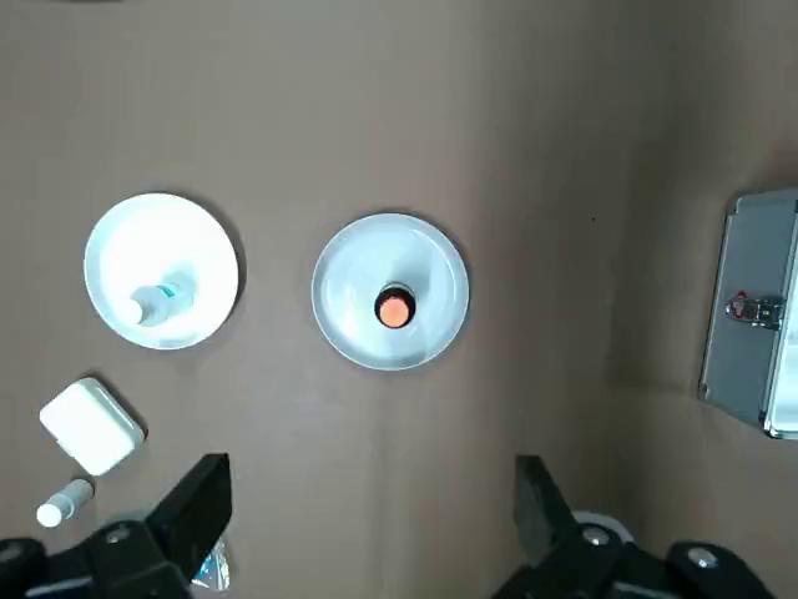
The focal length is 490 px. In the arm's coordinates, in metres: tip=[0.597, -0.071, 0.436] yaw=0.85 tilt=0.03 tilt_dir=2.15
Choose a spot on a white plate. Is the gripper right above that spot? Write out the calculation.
White plate: at (380, 250)
Where the gripper would land: (396, 324)
Gap right in the picture ≈ -0.020 m
Gap up in the picture ≈ 0.076 m
Picture right, in the arm's axes = (cos(yaw), sin(yaw)) = (cos(0.85), sin(0.85)) = (0.660, 0.751)
Picture up, in the arm's axes = (-sin(yaw), cos(yaw)) = (-0.751, 0.660)
Move = gap right × picture right + gap up × picture up = -0.020 × (0.660, 0.751) + 0.076 × (-0.751, 0.660) = (-0.070, 0.035) m
Goal = tip + move = (0.597, -0.071) + (-0.070, 0.035) = (0.527, -0.036) m
Distance to move = √((-0.070)² + 0.035²) = 0.078 m
Lined up (within 0.02 m)? 0.078 ≥ 0.02, so no
